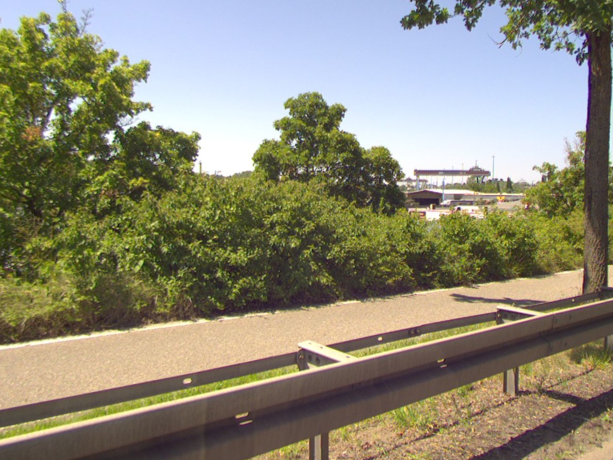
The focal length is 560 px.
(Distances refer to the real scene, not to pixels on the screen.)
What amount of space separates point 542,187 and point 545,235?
36.5ft

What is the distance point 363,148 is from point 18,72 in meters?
9.69

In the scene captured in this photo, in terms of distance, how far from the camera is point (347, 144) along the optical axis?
15403 mm

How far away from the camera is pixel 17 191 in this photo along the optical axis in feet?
29.2

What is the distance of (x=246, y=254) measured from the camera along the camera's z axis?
7178 mm

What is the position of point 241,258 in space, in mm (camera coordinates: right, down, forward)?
(-805, 347, 6953)

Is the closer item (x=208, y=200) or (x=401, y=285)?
(x=208, y=200)

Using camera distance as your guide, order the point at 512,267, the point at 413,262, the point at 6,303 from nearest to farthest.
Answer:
the point at 6,303 → the point at 413,262 → the point at 512,267

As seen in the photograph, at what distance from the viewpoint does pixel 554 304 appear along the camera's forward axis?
784cm

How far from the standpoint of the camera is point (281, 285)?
25.7 feet

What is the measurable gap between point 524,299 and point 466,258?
1619 millimetres

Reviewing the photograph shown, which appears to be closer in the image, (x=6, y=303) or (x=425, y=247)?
(x=6, y=303)

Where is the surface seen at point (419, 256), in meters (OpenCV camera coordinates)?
(2.05, 0.46, 10.09)

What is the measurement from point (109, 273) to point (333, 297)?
120 inches

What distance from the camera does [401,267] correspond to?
29.4 ft

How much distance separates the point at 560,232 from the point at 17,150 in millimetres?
12582

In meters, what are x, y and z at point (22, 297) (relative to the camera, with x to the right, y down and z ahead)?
(-2.81, 0.64, 5.53)

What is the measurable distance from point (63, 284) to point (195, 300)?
1.54 metres

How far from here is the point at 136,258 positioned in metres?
6.42

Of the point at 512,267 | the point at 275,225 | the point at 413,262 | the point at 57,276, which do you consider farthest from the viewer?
the point at 512,267

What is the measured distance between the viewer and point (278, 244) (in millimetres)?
7324

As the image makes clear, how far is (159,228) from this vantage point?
6682 mm

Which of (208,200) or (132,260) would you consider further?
(208,200)
